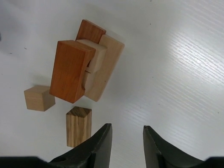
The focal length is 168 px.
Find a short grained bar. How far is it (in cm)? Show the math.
Position in the image: (78, 125)
Endpoints: (66, 126), (91, 126)
Apparent size = 91 - 66 = 25 px
Actual size ≈ 3.9 cm
Distance from the camera = focal length * actual size / apparent size = 168 * 3.9 / 25 = 26.2 cm
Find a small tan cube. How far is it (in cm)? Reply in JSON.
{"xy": [39, 97], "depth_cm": 24.1}
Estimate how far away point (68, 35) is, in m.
0.229
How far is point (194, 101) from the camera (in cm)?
23.5
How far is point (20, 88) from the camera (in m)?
0.275
